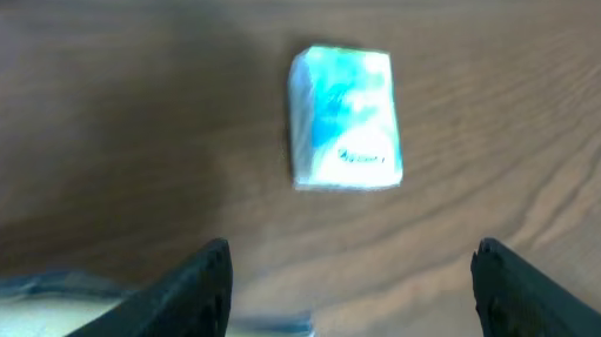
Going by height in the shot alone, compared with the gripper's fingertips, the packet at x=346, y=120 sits higher.
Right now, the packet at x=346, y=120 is 9.7 centimetres from the gripper tips.
